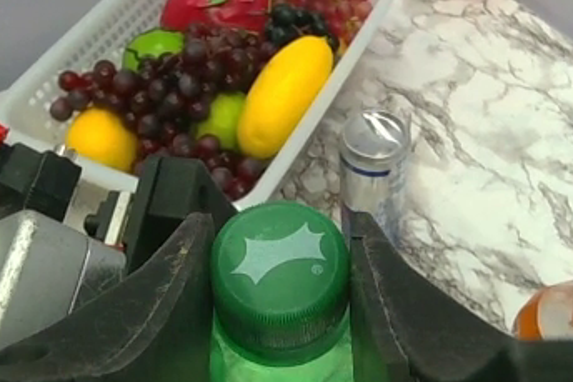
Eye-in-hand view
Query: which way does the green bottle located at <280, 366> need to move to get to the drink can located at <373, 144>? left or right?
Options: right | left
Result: right
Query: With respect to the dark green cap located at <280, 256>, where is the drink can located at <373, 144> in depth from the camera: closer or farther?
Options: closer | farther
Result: farther
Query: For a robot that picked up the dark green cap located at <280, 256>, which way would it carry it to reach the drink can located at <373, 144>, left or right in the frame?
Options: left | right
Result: right
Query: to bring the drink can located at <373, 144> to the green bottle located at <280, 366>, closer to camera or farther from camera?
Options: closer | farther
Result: closer
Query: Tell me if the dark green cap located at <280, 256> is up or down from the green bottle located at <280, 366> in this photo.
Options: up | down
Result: up
